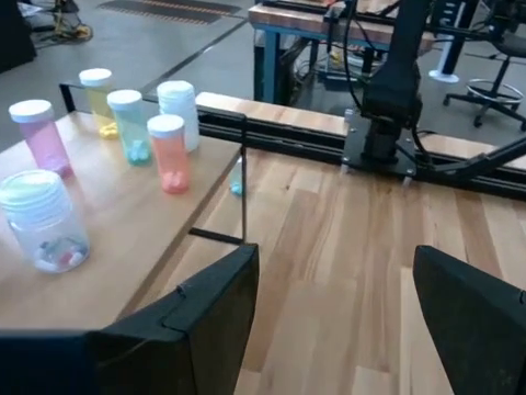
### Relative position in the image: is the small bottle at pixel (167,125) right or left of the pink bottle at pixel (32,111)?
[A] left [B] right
[B]

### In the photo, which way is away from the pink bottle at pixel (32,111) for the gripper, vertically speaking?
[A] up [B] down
[B]

